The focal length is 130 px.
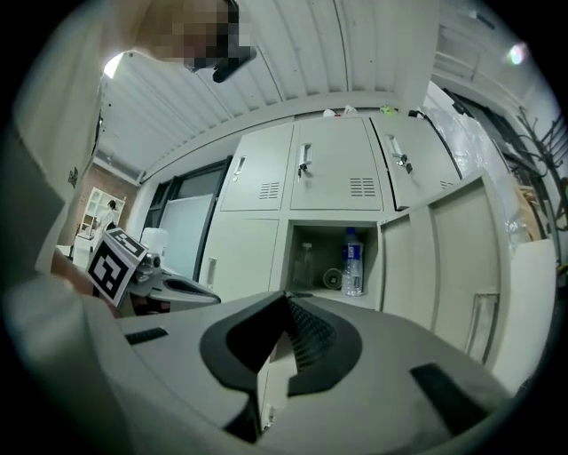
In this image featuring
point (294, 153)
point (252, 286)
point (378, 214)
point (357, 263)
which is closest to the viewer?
point (378, 214)

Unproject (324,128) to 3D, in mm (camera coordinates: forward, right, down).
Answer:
(453, 159, -385)

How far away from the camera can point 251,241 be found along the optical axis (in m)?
0.403

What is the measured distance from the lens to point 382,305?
24.2 cm

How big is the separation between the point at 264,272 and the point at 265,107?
1.819 m

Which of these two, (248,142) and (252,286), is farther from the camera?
(248,142)

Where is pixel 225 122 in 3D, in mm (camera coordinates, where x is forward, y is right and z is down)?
(1512, -816, -1440)

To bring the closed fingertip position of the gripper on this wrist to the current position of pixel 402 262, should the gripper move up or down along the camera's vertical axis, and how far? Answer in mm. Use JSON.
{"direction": "down", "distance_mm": 23}

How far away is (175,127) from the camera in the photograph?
1.496m

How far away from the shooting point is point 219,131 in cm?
152.8

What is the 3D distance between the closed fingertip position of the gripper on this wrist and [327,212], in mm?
290

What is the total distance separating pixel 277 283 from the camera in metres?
0.340

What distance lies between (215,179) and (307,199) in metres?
2.031

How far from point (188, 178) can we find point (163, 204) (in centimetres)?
75.8

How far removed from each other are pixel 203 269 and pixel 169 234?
2.226 m

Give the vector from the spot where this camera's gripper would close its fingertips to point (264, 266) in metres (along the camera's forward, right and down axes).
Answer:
(0.259, -0.048, 0.062)

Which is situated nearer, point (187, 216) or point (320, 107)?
point (320, 107)

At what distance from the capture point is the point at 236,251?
0.409 metres

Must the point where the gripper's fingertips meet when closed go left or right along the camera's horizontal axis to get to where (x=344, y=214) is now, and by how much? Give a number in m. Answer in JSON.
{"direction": "right", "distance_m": 0.167}

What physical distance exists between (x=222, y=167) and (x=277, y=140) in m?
1.779

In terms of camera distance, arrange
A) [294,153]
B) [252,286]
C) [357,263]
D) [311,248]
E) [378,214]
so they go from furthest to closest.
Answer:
[311,248]
[294,153]
[357,263]
[252,286]
[378,214]

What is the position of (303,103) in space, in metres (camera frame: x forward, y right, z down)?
(1.119, 0.197, -1.284)

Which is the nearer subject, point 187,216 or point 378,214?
point 378,214

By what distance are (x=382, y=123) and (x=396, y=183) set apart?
28.2 cm

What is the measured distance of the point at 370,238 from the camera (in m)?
0.427

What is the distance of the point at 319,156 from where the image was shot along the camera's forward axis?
418 mm

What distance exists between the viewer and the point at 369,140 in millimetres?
375
